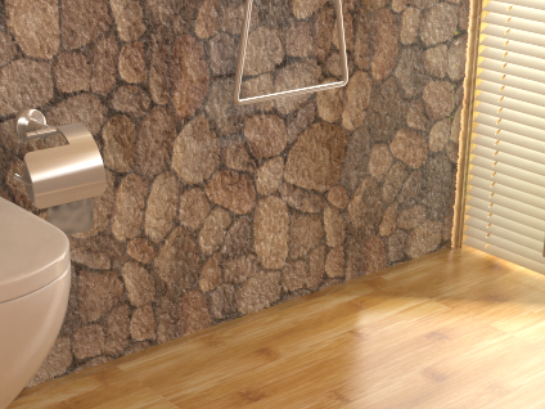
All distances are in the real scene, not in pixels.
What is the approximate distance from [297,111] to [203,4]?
1.26ft

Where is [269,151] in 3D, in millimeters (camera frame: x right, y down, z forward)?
(-6, -124, 2694)

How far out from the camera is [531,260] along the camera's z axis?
122 inches

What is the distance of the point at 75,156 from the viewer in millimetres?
2199

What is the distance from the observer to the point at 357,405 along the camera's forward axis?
240 centimetres

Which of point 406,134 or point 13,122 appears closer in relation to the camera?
point 13,122

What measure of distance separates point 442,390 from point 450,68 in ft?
3.13

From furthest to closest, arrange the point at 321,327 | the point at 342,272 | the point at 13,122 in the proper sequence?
the point at 342,272 > the point at 321,327 > the point at 13,122

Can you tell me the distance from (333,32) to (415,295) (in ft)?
2.36

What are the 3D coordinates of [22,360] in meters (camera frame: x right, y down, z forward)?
(-0.40, 0.25, 1.84)

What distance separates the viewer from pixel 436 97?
3024 mm

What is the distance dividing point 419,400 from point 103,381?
69 cm

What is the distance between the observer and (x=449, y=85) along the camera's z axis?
3046 mm

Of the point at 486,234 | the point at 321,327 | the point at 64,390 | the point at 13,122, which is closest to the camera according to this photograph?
the point at 13,122

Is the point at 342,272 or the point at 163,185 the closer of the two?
the point at 163,185

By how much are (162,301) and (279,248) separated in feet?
1.15

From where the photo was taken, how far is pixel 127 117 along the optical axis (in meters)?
2.42

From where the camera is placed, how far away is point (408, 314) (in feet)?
9.33

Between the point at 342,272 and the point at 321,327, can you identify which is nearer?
the point at 321,327

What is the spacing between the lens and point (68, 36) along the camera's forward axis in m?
2.28

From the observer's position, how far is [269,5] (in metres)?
2.58

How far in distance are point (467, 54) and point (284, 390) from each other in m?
1.11

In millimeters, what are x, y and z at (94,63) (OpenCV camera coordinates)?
(-354, -279, 2332)
